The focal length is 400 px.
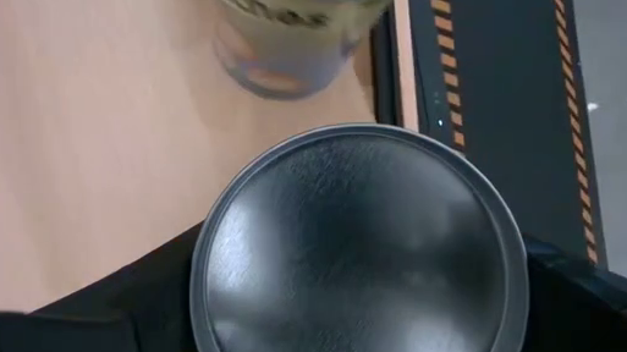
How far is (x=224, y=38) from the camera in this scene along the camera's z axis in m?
0.160

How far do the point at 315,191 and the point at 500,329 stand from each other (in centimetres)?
4.6

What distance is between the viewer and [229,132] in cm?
18.8

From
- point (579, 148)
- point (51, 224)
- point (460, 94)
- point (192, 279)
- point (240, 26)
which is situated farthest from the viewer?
point (579, 148)

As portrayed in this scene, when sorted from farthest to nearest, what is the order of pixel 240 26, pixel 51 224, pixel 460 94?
1. pixel 460 94
2. pixel 51 224
3. pixel 240 26

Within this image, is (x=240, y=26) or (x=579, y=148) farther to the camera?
(x=579, y=148)

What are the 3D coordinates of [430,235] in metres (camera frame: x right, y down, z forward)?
(0.024, 0.012, 0.081)

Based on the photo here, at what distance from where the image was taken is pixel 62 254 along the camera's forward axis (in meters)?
0.172

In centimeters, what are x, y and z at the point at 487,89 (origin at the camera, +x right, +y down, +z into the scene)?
(58.8, -29.2, 132.7)

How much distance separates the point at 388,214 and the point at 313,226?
15 mm

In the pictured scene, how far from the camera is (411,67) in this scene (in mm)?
355

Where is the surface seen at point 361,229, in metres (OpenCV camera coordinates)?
(0.010, 0.011, 0.081)

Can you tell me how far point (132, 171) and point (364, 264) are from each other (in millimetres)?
136

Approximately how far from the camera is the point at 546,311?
0.246ft

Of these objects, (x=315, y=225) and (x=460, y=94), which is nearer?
(x=315, y=225)

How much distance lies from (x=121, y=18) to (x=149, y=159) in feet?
0.225

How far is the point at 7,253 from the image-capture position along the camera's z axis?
16.8 cm

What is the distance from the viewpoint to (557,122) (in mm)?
1376

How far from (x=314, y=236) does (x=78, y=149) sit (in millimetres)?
144

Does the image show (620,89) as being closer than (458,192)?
No

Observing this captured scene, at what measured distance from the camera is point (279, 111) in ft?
0.631

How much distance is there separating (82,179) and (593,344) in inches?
7.36

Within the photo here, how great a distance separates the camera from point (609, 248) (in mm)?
1391
